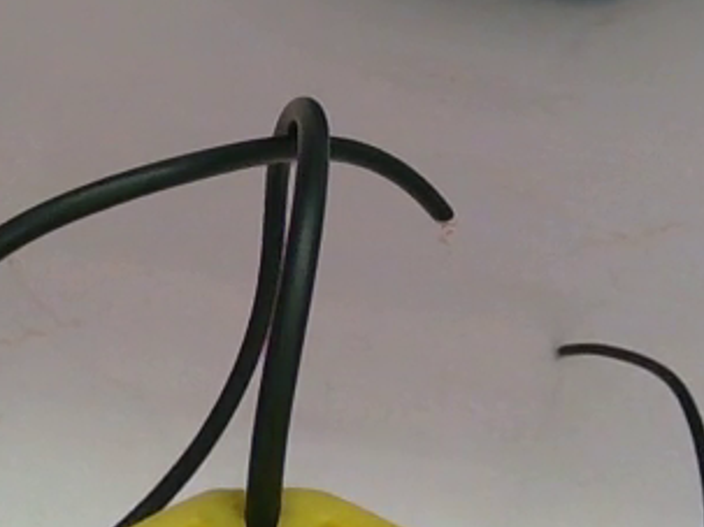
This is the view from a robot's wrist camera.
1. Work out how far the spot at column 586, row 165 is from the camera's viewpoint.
Around 288 mm.
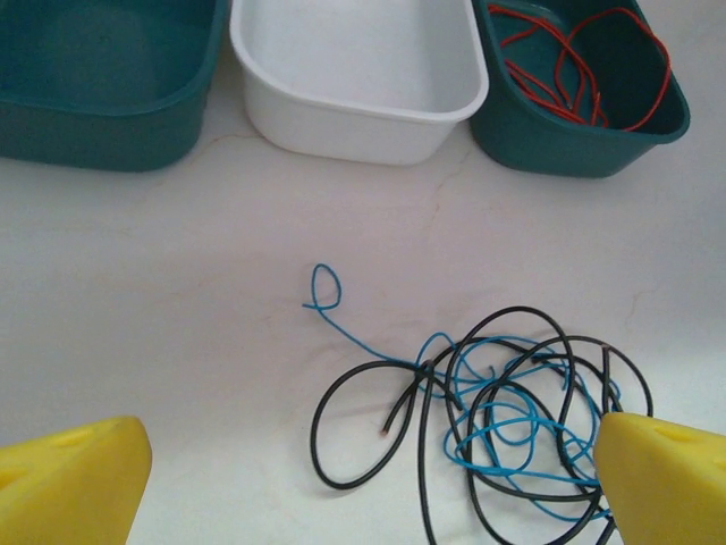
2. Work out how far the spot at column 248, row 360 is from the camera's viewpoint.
Around 239 mm.
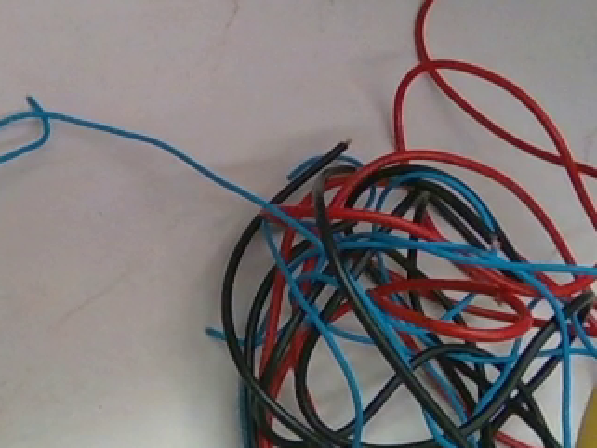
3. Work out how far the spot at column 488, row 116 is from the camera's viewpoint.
Around 310 mm.
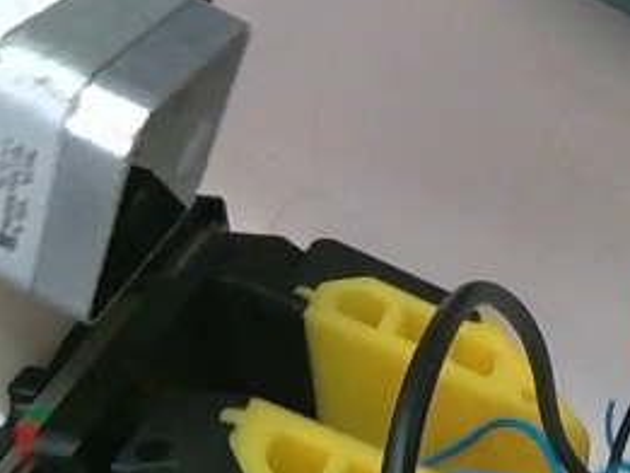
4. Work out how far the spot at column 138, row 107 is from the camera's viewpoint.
Around 131 mm.
